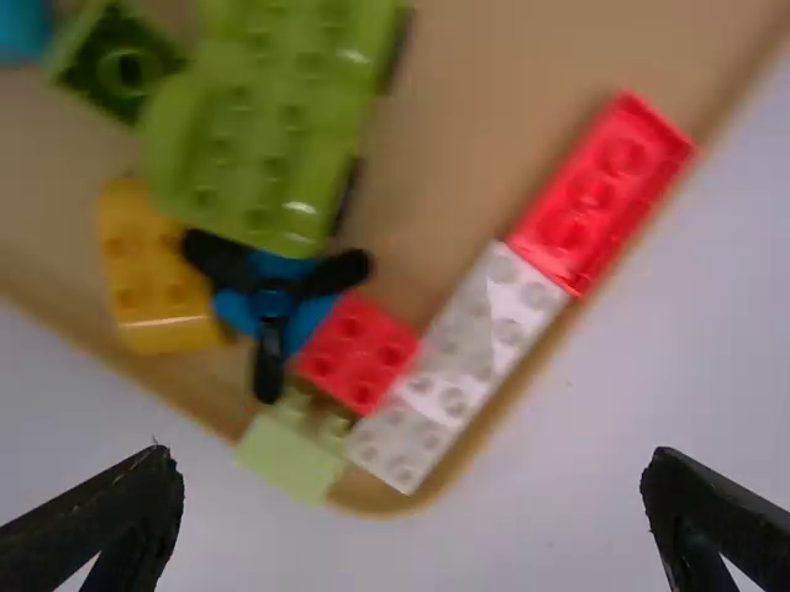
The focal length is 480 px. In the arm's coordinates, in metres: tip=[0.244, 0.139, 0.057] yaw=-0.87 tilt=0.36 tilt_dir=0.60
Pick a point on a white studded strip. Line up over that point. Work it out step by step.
White studded strip: pixel (451, 357)
Spot straight below the gripper: (400, 383)
Error right in the picture ≈ 0.018 m
Error up in the picture ≈ 0.007 m
Picture right, in the arm's axes = (cos(yaw), sin(yaw)) = (cos(-0.87), sin(-0.87)) = (0.645, -0.764)
Picture up, in the arm's axes = (-sin(yaw), cos(yaw)) = (0.764, 0.645)
Move = error right * picture right + error up * picture up = 0.018 * (0.645, -0.764) + 0.007 * (0.764, 0.645) = (0.017, -0.009) m
Goal = tip + move = (0.244, 0.139) + (0.017, -0.009) = (0.261, 0.130) m
Length of the move = sqrt(0.017^2 + (-0.009)^2) = 0.019 m
Lined up to begin with (within 0.02 m)? 0.019 < 0.02, so yes
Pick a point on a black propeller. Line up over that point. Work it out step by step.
Black propeller: pixel (272, 304)
Spot straight below the gripper: (400, 383)
Error right in the picture ≈ -0.039 m
Error up in the picture ≈ 0.028 m
Picture right, in the arm's axes = (cos(yaw), sin(yaw)) = (cos(-0.87), sin(-0.87)) = (0.645, -0.764)
Picture up, in the arm's axes = (-sin(yaw), cos(yaw)) = (0.764, 0.645)
Move = error right * picture right + error up * picture up = -0.039 * (0.645, -0.764) + 0.028 * (0.764, 0.645) = (-0.004, 0.048) m
Goal = tip + move = (0.244, 0.139) + (-0.004, 0.048) = (0.240, 0.187) m
Length of the move = sqrt((-0.004)^2 + 0.048^2) = 0.048 m
Lined up to begin with (within 0.02 m)? 0.048 >= 0.02, so no
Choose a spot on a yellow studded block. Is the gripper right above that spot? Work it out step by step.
Yellow studded block: pixel (153, 278)
Spot straight below the gripper: (400, 383)
Error right in the picture ≈ -0.078 m
Error up in the picture ≈ 0.037 m
Picture right, in the arm's axes = (cos(yaw), sin(yaw)) = (cos(-0.87), sin(-0.87)) = (0.645, -0.764)
Picture up, in the arm's axes = (-sin(yaw), cos(yaw)) = (0.764, 0.645)
Move = error right * picture right + error up * picture up = -0.078 * (0.645, -0.764) + 0.037 * (0.764, 0.645) = (-0.022, 0.083) m
Goal = tip + move = (0.244, 0.139) + (-0.022, 0.083) = (0.222, 0.222) m
Length of the move = sqrt((-0.022)^2 + 0.083^2) = 0.086 m
Lined up (within 0.02 m)? 0.086 >= 0.02, so no
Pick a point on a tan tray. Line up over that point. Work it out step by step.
Tan tray: pixel (727, 75)
Spot straight below the gripper: (400, 383)
Error right in the picture ≈ 0.119 m
Error up in the picture ≈ 0.105 m
Picture right, in the arm's axes = (cos(yaw), sin(yaw)) = (cos(-0.87), sin(-0.87)) = (0.645, -0.764)
Picture up, in the arm's axes = (-sin(yaw), cos(yaw)) = (0.764, 0.645)
Move = error right * picture right + error up * picture up = 0.119 * (0.645, -0.764) + 0.105 * (0.764, 0.645) = (0.157, -0.023) m
Goal = tip + move = (0.244, 0.139) + (0.157, -0.023) = (0.401, 0.116) m
Length of the move = sqrt(0.157^2 + (-0.023)^2) = 0.159 m
Lined up to begin with (within 0.02 m)? 0.159 >= 0.02, so no
